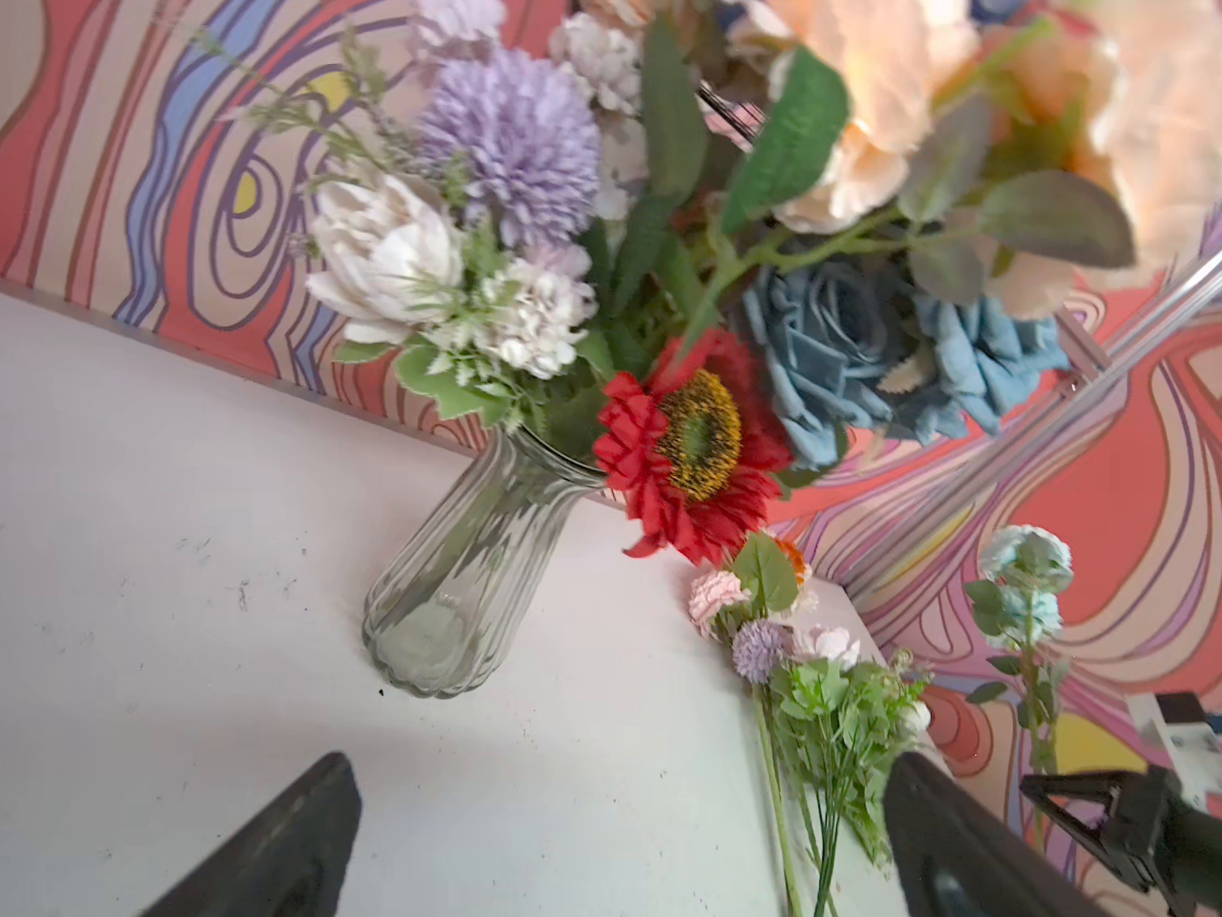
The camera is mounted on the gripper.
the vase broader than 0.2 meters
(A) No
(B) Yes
A
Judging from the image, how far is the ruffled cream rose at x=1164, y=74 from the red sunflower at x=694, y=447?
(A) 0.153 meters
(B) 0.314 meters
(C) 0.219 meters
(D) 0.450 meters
A
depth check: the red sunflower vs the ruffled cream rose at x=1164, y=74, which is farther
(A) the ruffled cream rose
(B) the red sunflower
B
